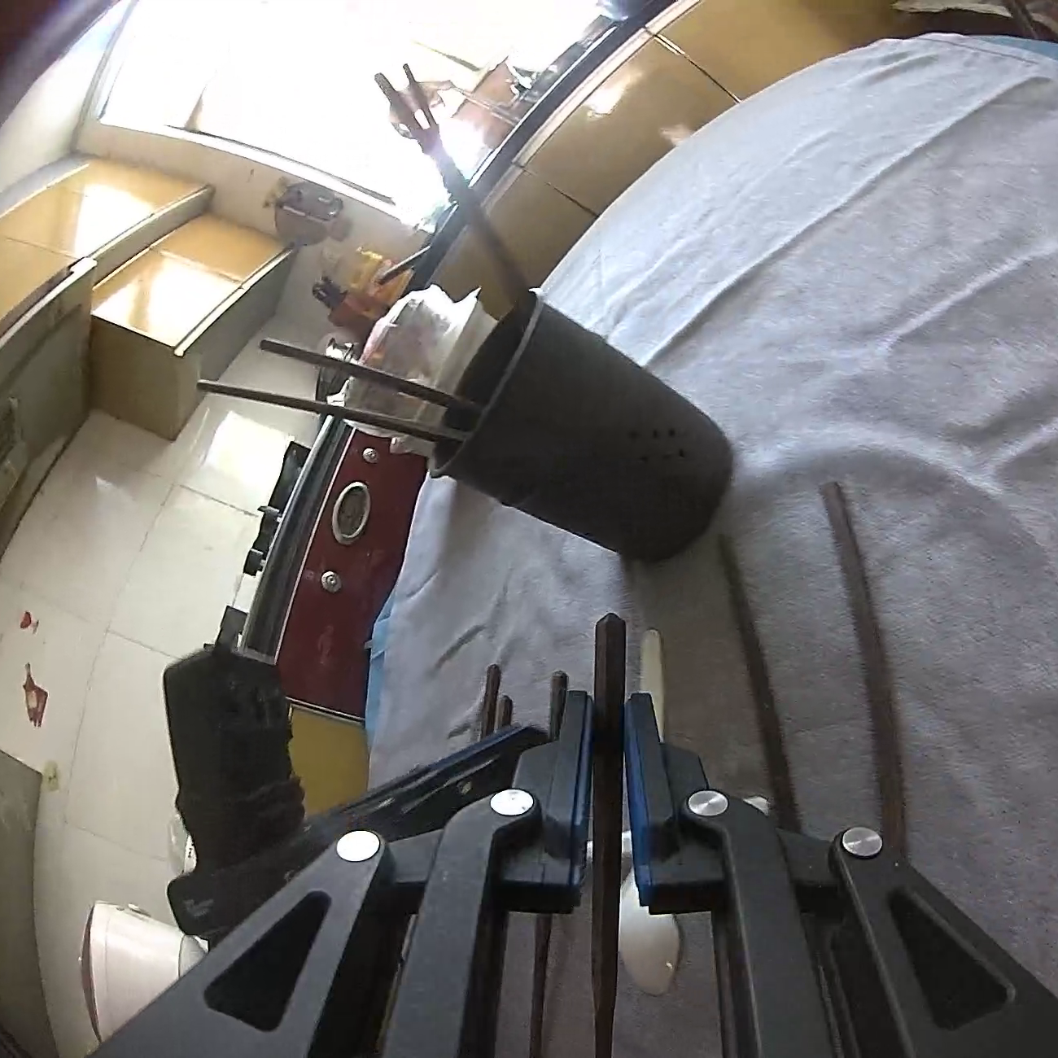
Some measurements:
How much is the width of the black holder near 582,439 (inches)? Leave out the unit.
2.8
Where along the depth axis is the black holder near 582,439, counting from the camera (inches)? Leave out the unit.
6.5
